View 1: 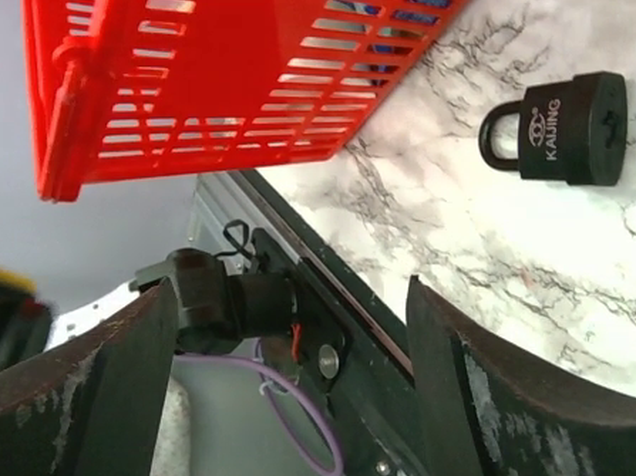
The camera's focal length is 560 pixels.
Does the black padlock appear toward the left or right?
Right.
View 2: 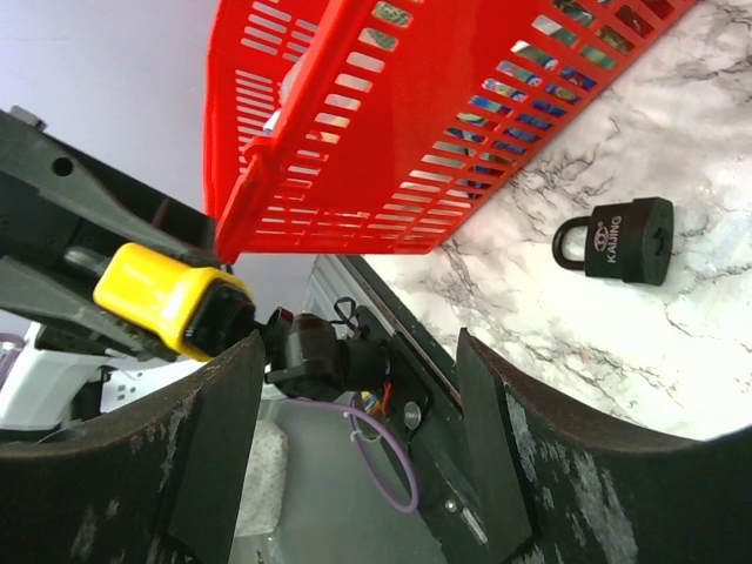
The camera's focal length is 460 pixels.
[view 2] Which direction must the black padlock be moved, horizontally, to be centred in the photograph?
Left.
